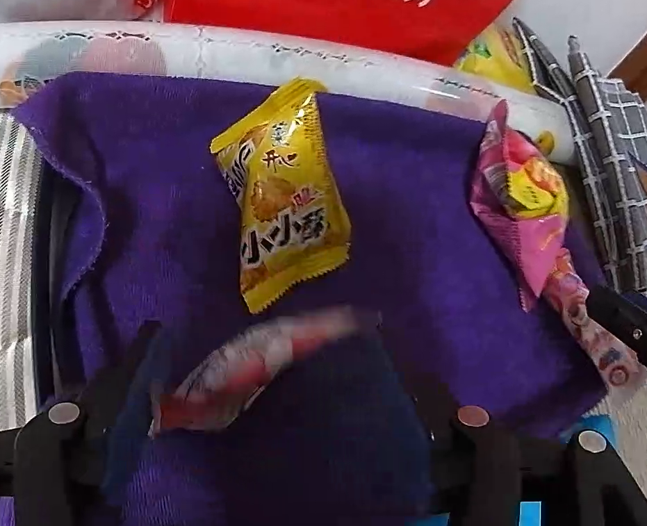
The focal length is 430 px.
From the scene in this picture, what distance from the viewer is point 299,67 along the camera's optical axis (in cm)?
20.9

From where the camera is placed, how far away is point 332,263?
20.7 centimetres

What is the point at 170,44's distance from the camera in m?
0.173

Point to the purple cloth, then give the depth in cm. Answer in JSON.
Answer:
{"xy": [156, 194], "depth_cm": 18.5}

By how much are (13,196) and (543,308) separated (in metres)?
0.324

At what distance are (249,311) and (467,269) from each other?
0.489 ft

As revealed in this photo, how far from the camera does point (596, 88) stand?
32.4 cm

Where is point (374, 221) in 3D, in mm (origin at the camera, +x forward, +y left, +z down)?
(238, -29, -23)

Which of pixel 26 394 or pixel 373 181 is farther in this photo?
pixel 373 181

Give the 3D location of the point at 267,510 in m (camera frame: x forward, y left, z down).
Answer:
(0.144, 0.018, 0.095)

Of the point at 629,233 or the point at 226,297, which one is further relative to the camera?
the point at 629,233

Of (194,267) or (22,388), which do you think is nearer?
(22,388)

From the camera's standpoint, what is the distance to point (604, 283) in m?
0.271

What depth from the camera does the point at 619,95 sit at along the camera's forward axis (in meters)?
0.439

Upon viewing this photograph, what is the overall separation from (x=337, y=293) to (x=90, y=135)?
139 millimetres

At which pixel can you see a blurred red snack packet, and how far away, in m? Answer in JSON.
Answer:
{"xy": [252, 374], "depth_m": 0.133}

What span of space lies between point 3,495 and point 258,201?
13.4cm

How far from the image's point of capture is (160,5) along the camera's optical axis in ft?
0.783

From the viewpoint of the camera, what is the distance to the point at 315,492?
0.153 m
